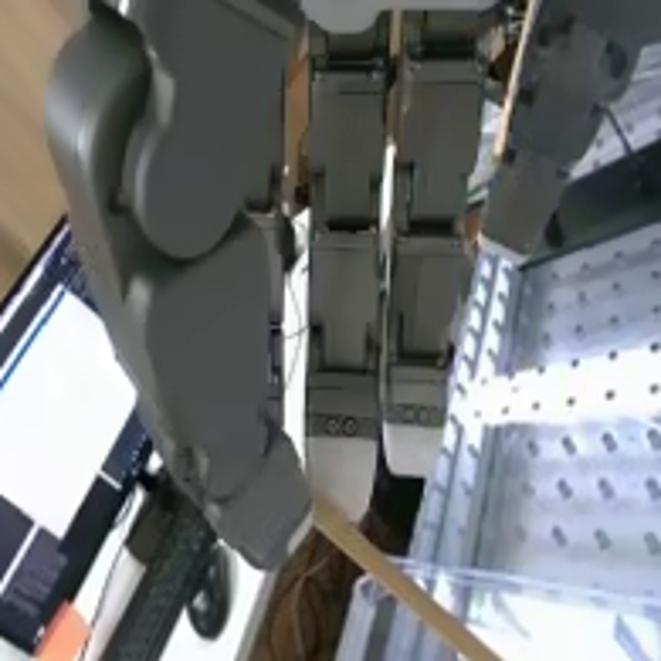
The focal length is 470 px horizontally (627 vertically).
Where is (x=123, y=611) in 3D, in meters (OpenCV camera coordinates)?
(-0.355, 0.364, 0.775)

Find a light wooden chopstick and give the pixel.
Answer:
(442, 622)

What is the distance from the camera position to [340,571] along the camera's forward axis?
151.8 centimetres

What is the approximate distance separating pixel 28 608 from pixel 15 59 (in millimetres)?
2242

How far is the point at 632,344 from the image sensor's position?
1.055 ft

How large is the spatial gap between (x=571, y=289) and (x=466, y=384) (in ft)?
0.34

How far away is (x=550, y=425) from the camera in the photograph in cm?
33.4

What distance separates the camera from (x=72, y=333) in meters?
0.84

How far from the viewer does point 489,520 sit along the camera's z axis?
33.6cm

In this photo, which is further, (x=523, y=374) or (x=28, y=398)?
(x=28, y=398)

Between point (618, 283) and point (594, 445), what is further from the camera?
point (618, 283)

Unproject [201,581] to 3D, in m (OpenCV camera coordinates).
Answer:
(-0.175, 0.257, 0.619)

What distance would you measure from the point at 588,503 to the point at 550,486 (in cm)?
2.7

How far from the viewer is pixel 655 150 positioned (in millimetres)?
376

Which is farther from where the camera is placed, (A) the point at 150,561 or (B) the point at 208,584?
(A) the point at 150,561

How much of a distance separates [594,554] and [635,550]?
0.02 meters

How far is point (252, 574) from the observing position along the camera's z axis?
59.9 cm

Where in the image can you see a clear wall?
(649, 601)

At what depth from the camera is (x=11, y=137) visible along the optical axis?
217.0cm
